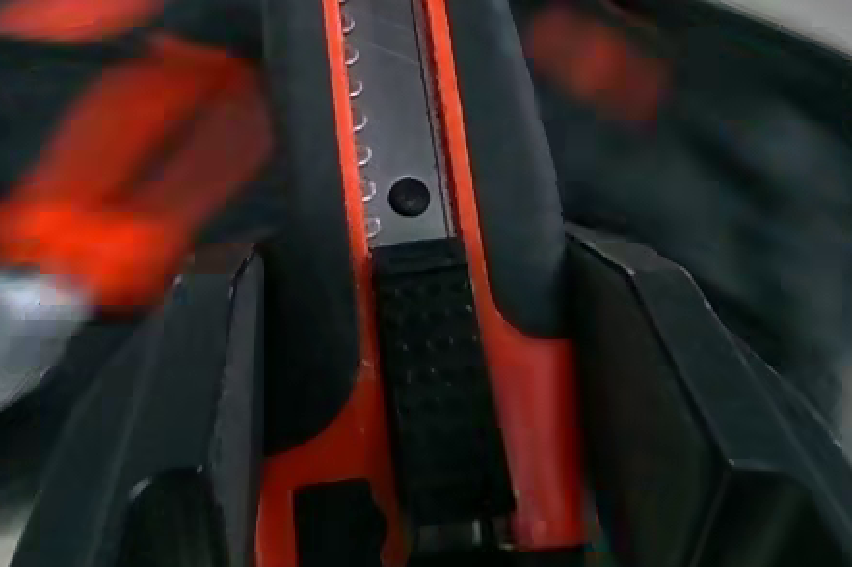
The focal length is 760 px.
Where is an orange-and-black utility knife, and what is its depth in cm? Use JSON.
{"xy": [419, 380], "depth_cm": 8.2}
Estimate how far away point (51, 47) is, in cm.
22.9
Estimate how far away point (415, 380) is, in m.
0.082
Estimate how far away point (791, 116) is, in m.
0.217
